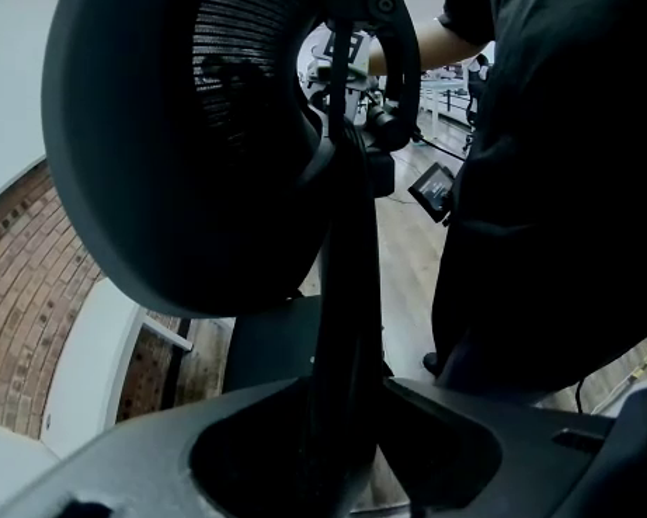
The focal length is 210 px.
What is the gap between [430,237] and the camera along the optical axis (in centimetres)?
137.1

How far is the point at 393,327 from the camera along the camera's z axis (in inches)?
41.37

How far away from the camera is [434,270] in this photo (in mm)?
1197

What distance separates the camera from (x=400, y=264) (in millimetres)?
1298

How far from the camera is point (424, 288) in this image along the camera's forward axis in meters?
1.141

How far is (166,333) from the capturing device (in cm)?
118.6

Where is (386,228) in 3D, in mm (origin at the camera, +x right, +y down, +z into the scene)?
(476, -239, 1552)

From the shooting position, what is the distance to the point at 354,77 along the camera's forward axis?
0.983ft

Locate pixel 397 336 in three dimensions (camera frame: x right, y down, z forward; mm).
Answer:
(386, 403, 1013)

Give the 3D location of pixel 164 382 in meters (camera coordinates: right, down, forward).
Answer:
(-1.053, 0.778, 1.085)

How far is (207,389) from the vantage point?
43.43 inches

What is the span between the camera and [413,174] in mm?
1960

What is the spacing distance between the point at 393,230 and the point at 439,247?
363 mm
